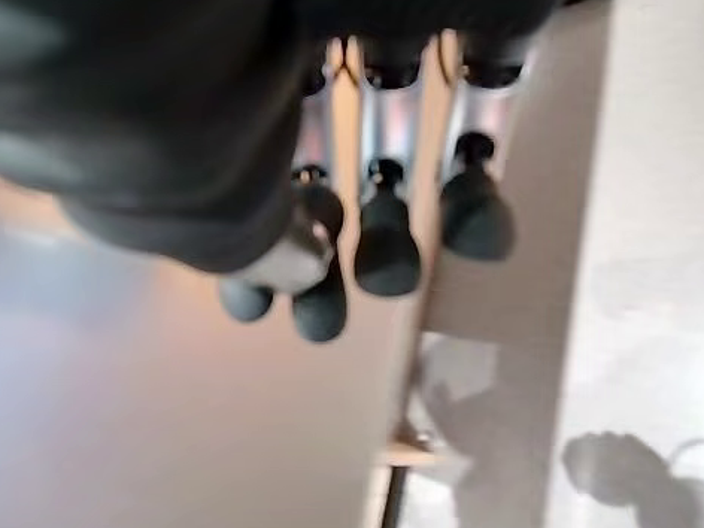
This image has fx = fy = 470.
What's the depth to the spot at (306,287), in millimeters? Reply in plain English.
The spot at (306,287) sits 120 millimeters from the camera.
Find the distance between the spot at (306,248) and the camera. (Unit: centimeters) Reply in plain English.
Seen from the camera, the spot at (306,248) lies at a depth of 10.9 centimeters.
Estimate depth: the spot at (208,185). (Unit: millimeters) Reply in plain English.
The z-distance from the camera to the spot at (208,185) is 59 millimeters.
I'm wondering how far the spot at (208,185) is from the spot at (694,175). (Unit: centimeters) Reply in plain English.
The distance separating the spot at (694,175) and the spot at (208,185) is roughly 70.4 centimeters.
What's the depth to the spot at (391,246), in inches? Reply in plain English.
The camera sees the spot at (391,246) at a depth of 5.4 inches.
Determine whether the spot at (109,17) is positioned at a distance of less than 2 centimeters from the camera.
no
